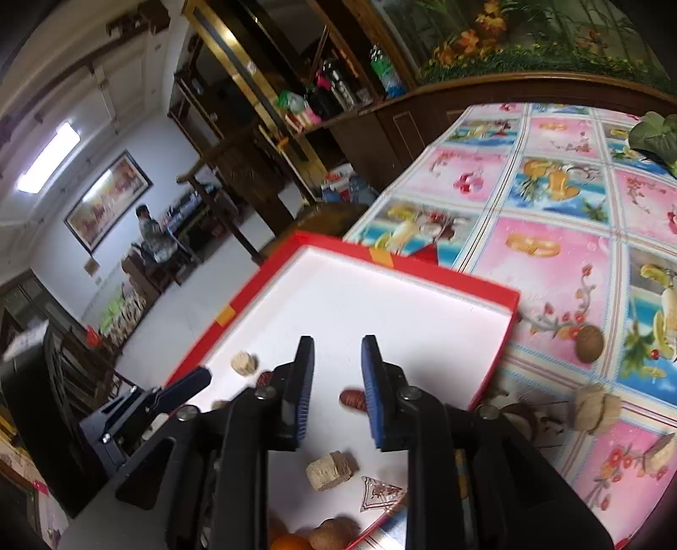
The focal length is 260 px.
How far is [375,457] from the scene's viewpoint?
0.440 ft

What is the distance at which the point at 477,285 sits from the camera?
160mm

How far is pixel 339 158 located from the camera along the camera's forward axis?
1.994m

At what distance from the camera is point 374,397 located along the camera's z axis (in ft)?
0.251

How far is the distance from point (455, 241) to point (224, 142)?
3.419ft

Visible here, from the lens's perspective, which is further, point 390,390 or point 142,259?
point 142,259

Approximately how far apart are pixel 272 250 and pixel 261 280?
0.802 m

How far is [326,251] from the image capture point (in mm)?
298

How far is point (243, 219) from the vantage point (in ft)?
12.074

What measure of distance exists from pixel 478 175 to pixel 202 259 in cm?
373.4

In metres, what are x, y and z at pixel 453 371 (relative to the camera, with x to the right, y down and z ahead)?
(0.076, 0.060, 0.149)

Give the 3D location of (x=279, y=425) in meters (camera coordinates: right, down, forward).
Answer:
(-0.017, 0.045, 0.070)

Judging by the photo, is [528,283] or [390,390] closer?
[390,390]

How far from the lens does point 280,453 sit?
0.162m

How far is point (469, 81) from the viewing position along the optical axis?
791mm

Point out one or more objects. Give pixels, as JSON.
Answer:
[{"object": "beige chunk", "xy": [597, 408]}, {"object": "flowered tablecloth", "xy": [563, 236]}, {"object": "brown nut", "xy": [589, 343]}]

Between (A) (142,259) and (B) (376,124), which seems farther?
(A) (142,259)

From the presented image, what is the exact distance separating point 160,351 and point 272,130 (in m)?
2.470
